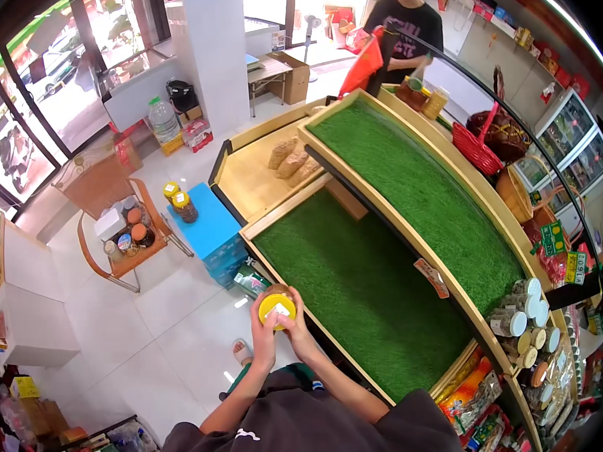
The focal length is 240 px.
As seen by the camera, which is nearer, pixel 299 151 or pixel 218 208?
pixel 218 208

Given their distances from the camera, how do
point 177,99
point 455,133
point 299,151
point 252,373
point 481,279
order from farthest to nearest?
point 177,99, point 299,151, point 455,133, point 481,279, point 252,373

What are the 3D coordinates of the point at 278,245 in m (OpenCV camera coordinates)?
(-0.103, 0.085, 1.046)

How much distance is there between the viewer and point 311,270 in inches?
39.60

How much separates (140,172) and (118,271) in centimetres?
111.3

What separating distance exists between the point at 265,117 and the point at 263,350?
8.338 feet

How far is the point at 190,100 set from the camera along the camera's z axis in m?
1.786

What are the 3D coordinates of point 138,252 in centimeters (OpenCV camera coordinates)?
(-93.4, 14.7, 113.2)

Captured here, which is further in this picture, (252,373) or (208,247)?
(208,247)

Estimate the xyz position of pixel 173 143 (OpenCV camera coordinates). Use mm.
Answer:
(-1220, -823, 1965)

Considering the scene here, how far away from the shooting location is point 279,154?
1171 millimetres

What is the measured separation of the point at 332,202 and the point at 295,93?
202.0 cm

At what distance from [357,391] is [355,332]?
1.845 feet

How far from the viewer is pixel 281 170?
125.1 centimetres

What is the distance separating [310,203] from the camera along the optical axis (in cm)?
111.4

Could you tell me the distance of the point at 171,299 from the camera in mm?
1435

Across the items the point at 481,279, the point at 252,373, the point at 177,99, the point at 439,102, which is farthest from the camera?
the point at 177,99

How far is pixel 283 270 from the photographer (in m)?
1.006

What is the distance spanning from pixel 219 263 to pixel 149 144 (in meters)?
1.803

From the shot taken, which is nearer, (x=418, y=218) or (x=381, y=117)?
(x=418, y=218)

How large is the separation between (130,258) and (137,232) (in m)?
0.174

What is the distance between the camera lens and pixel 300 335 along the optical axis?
0.422 metres

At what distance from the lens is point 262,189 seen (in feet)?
4.050
